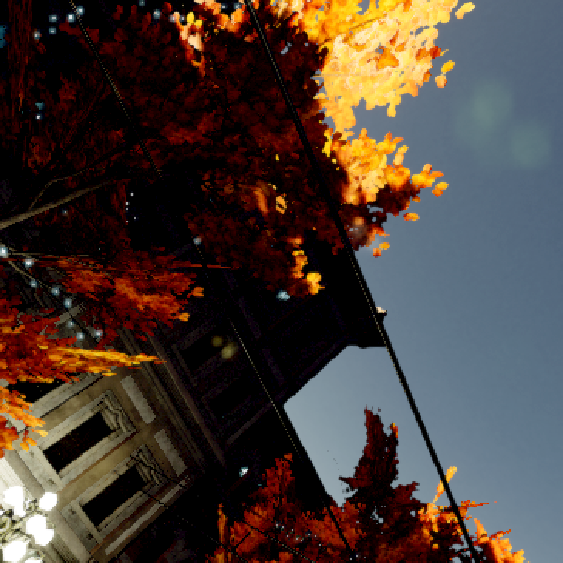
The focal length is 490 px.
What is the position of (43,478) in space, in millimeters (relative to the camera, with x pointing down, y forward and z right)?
(4238, 10452, -5094)

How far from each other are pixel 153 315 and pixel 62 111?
4.16 m

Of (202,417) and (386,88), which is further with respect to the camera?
(202,417)

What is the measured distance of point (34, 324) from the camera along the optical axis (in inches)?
226

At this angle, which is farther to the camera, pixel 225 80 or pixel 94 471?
pixel 94 471

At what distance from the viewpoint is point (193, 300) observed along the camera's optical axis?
42.3 feet

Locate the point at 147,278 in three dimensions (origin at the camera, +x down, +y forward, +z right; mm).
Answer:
(-38, 7073, -1921)

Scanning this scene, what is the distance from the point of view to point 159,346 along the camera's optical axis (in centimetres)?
1189

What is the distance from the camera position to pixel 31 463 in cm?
1033

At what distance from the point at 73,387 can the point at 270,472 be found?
4.76 m

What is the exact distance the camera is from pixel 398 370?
242 centimetres

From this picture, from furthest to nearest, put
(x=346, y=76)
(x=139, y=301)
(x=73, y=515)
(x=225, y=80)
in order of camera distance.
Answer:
(x=73, y=515), (x=139, y=301), (x=346, y=76), (x=225, y=80)

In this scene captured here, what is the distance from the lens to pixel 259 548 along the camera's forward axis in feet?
33.1

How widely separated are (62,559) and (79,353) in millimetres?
6639

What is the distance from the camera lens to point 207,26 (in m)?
6.53

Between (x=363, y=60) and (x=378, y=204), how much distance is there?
1890 mm

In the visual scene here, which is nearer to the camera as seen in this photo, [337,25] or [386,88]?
[386,88]

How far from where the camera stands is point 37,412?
10466 mm

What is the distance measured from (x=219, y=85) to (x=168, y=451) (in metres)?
9.21

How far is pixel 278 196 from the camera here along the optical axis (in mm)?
7486

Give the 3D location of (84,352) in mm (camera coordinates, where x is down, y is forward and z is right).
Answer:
(923, 6365, -2555)

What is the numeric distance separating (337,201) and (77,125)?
4.68m

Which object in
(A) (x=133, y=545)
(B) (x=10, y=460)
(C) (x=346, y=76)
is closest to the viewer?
(C) (x=346, y=76)
